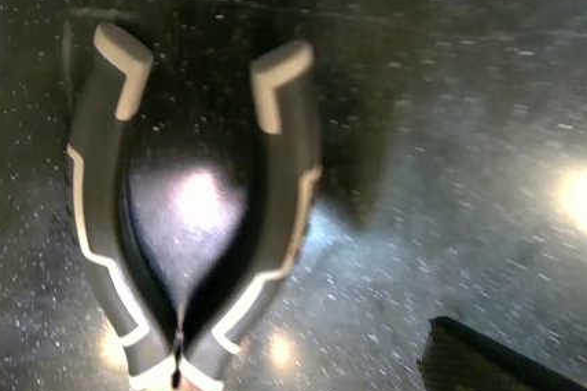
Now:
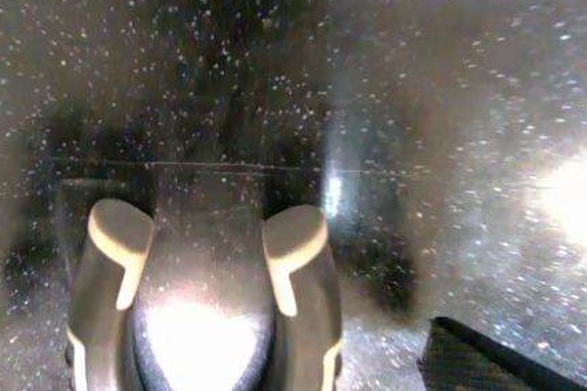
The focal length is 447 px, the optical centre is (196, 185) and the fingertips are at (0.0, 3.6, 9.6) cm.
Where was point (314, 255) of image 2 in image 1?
[299, 71]
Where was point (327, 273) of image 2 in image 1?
[308, 98]
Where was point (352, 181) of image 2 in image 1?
[336, 25]
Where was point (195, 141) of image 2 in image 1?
out of view
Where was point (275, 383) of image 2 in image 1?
[254, 217]
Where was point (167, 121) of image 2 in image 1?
out of view
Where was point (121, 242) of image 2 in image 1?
[123, 50]
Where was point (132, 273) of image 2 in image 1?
[133, 81]
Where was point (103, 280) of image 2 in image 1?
[105, 86]
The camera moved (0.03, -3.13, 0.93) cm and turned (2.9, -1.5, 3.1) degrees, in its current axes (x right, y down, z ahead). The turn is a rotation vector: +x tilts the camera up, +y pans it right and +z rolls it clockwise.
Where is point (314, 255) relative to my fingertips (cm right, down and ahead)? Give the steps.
Match in image 1: (299, 71)
Lens distortion: small
Without the rotation = (299, 71) rotated by (-2.9, 1.5, -3.1) degrees = (304, 89)
Parallax in y = 89 - 255 = -166 px
Pixels from centre = 89 - 185 = -96 px
Depth = (focal length · move down - pixels from centre · move ahead) / parallax = (447 · (-3.13) - (-96) · 0.93) / (-166) = (-1399.11 - (-89.28)) / (-166) = -1309.83 / (-166) = 7.9 cm
Right of the camera = (x - centre x) · depth / focal length = (314 - 196) · 7.9 / 447 = 2.1 cm
Down from the camera = (y - centre y) · depth / focal length = (255 - 185) · 7.9 / 447 = 1.2 cm
From the fingertips = (right, down, depth) - fingertips = (2.1, 1.2, 7.9) - (0.0, 3.6, 9.6) = (2.1, -2.4, -1.7) cm
Between the fingers? no
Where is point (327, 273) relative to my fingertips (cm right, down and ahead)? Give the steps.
Match in image 1: (308, 98)
Lens distortion: small
Without the rotation = (308, 98) rotated by (-2.9, 1.5, -3.1) degrees = (315, 115)
Parallax in y = 115 - 273 = -158 px
Pixels from centre = 115 - 185 = -70 px
Depth = (focal length · move down - pixels from centre · move ahead) / parallax = (447 · (-3.13) - (-70) · 0.93) / (-158) = (-1399.11 - (-65.1)) / (-158) = -1334.01 / (-158) = 8.4 cm
Right of the camera = (x - centre x) · depth / focal length = (327 - 196) · 8.4 / 447 = 2.5 cm
Down from the camera = (y - centre y) · depth / focal length = (273 - 185) · 8.4 / 447 = 1.7 cm
From the fingertips = (right, down, depth) - fingertips = (2.5, 1.7, 8.4) - (0.0, 3.6, 9.6) = (2.5, -1.9, -1.2) cm
Between the fingers? no
